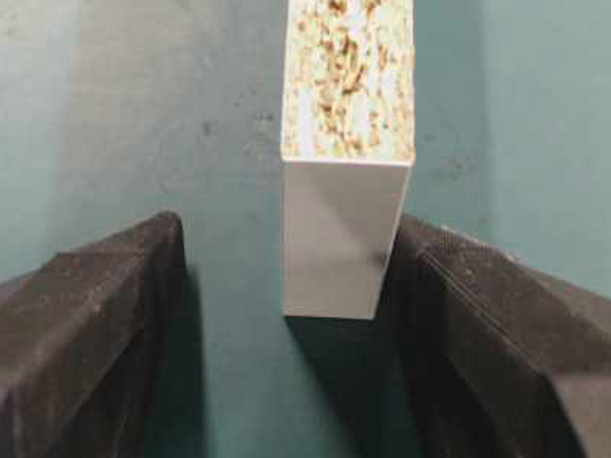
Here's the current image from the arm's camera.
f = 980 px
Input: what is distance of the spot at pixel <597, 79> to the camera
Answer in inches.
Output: 7 inches
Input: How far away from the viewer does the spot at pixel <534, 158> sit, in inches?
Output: 7 inches
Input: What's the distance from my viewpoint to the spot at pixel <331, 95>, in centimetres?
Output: 11 centimetres
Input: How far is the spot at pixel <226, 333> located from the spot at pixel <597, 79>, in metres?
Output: 0.08 metres
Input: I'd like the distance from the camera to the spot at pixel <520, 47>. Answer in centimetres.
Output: 18 centimetres
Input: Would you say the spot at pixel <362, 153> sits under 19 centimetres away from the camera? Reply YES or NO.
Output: YES
